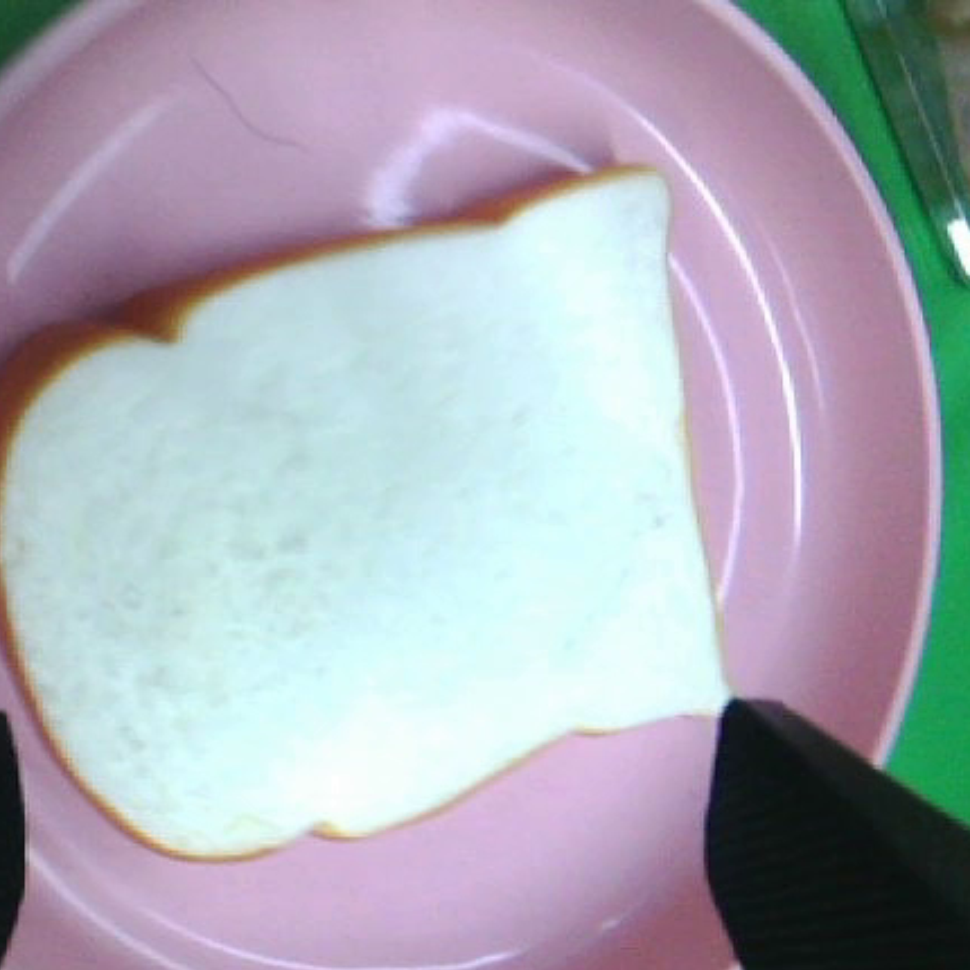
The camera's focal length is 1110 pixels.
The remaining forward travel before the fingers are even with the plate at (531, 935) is 8 centimeters.
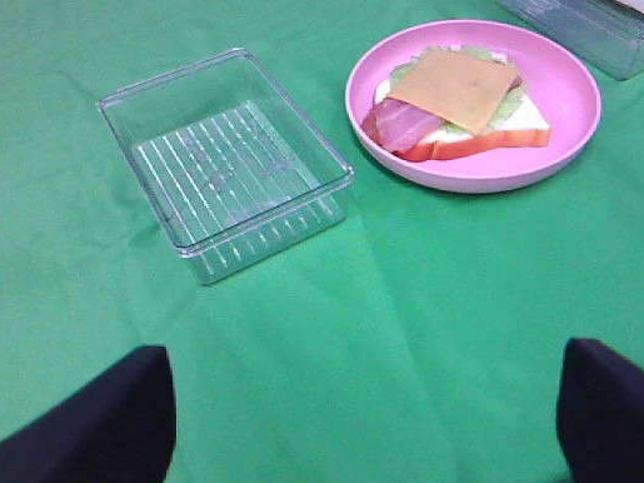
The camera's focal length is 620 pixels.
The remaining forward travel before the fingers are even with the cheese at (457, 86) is 43 centimeters.
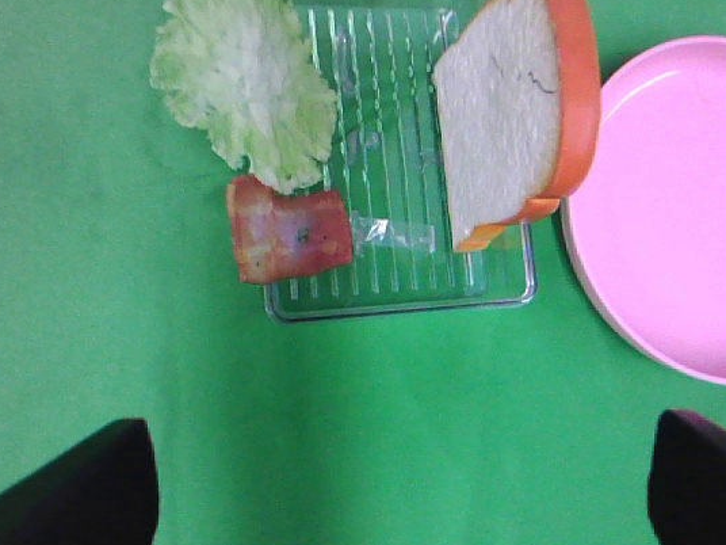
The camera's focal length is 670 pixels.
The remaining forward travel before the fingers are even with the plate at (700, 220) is 30 centimeters.
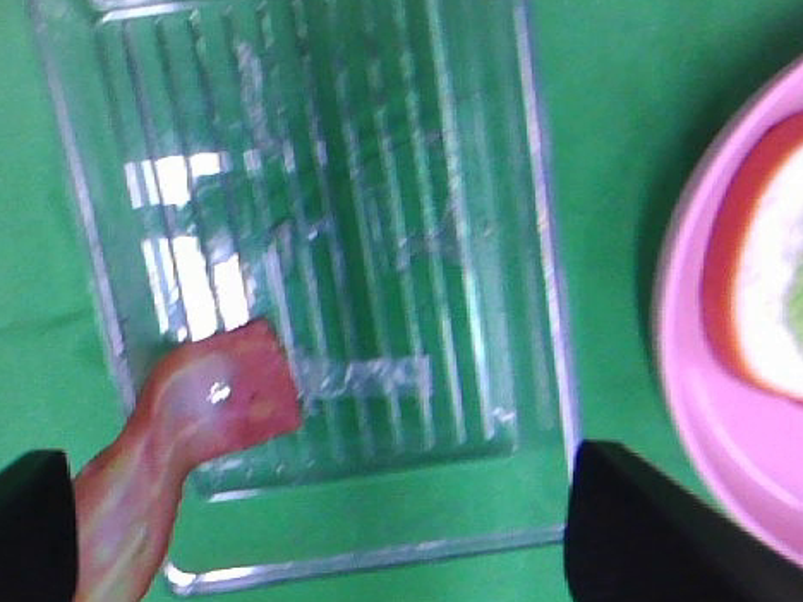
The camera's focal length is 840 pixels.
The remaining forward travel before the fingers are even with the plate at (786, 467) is 15 centimeters.
